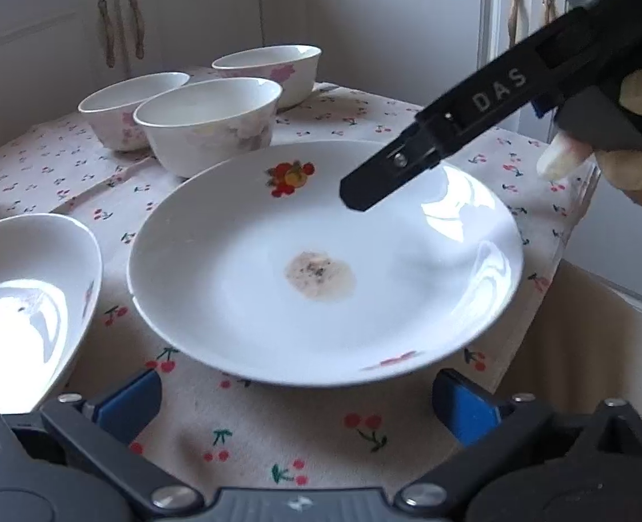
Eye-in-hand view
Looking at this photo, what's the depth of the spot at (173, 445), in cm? Estimated at 14.1 centimeters.
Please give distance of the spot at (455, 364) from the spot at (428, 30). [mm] About 741 millimeters apart.
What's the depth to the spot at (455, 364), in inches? Close to 6.4 inches.
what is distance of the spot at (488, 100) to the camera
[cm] About 12.9 centimeters from the camera.
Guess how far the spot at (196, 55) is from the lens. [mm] I'd say 831 millimeters.
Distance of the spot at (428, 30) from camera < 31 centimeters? no
